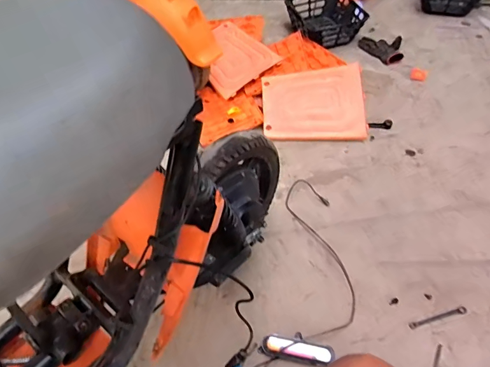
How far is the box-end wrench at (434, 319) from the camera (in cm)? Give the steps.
Edges: (408, 326), (467, 309)
Actual span parallel to the image plane ≈ 13.8 cm
Span in pixels = √((467 - 408)² + (326 - 309)²) = 61 px
Focal length ≈ 360 px
Depth = focal length × actual span / span in pixels = 360 × 13.8 / 61 = 81.4 cm
